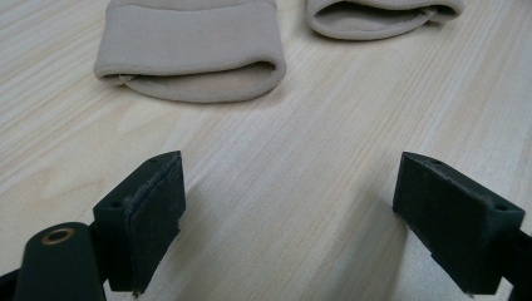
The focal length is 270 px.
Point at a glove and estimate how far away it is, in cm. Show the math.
Position in the image: (191, 50)
Opposite edges: (99, 51), (281, 51)
Size in the image = 281 - 99 = 182 px
Real size ≈ 8.7 cm
Distance from the camera = focal length * real size / size in the image = 270 * 8.7 / 182 = 12.9 cm
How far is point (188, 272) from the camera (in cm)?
9.4
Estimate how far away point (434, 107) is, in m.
0.127
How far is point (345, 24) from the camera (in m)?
0.151
